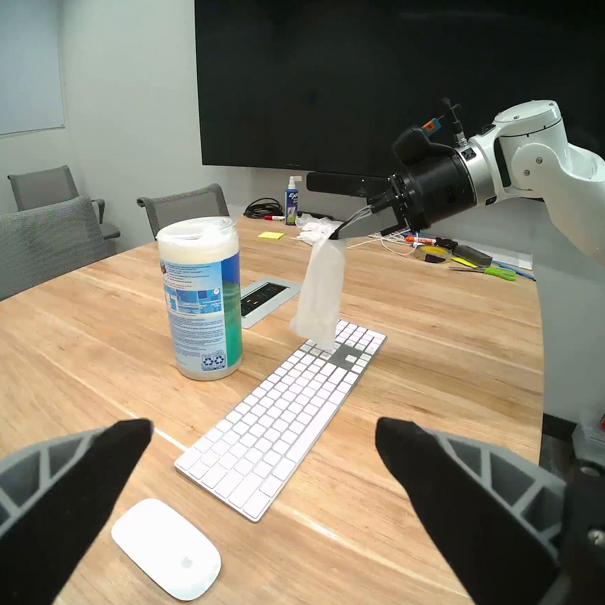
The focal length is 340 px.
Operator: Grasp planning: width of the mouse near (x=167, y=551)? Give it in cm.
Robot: 5.7
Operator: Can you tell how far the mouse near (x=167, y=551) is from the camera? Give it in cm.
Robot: 27.6
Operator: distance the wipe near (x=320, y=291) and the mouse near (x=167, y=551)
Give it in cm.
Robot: 35.0
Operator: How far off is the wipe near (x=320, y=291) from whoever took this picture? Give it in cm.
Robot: 46.2
